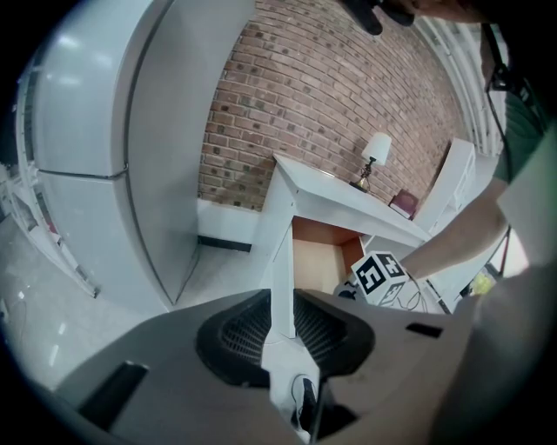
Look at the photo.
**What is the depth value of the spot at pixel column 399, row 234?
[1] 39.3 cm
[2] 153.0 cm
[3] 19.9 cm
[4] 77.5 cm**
[1]

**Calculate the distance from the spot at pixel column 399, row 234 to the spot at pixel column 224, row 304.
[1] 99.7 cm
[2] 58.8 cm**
[2]

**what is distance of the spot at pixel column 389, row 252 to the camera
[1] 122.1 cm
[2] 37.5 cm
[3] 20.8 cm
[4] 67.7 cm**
[3]

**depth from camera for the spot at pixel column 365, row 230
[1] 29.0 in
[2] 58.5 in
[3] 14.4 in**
[3]

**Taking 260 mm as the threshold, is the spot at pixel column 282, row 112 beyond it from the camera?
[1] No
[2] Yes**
[2]

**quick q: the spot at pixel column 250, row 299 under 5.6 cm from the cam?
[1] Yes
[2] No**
[2]

